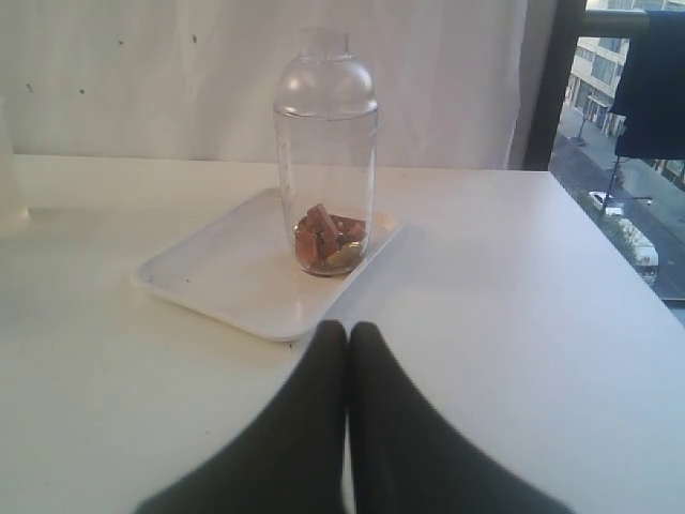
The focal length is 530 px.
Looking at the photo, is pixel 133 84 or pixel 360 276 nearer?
pixel 360 276

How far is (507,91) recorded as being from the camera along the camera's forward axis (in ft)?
2.30

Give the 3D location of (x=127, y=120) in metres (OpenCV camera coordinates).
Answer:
(-0.289, -0.153, 0.719)

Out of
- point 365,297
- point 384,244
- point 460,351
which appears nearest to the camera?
point 460,351

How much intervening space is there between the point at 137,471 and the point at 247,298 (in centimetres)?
17.5

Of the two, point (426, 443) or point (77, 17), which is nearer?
point (426, 443)

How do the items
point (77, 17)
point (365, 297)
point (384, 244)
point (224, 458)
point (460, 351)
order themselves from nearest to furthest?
1. point (224, 458)
2. point (460, 351)
3. point (365, 297)
4. point (384, 244)
5. point (77, 17)

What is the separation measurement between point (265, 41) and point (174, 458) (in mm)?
517

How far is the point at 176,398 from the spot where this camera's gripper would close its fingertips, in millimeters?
272

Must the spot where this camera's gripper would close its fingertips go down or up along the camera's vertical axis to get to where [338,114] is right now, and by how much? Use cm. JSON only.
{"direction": "up", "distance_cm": 12.9}

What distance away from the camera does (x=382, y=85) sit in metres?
0.69

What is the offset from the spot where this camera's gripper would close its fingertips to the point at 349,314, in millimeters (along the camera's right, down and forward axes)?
(5, 34, 321)

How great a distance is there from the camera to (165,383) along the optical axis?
1.208 ft

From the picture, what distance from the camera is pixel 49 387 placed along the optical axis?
36.4cm

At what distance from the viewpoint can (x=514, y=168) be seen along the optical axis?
2.503 ft

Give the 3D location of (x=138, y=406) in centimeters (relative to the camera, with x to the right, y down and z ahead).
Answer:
(-13.3, 11.3, 35.0)

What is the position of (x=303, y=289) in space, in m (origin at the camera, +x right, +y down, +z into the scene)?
(-0.034, 0.050, 0.472)

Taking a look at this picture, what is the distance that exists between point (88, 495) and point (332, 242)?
0.865 feet

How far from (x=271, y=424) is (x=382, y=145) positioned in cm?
67.7

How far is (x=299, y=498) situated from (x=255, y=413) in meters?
0.31

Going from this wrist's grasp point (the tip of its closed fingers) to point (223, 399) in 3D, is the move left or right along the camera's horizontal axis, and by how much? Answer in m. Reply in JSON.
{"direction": "left", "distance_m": 0.081}

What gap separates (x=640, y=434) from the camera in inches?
13.24

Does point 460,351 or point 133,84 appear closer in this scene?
point 460,351

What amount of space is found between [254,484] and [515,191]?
67.4 centimetres

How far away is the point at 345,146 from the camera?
433 millimetres

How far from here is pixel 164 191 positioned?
0.66m

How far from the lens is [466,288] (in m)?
0.48
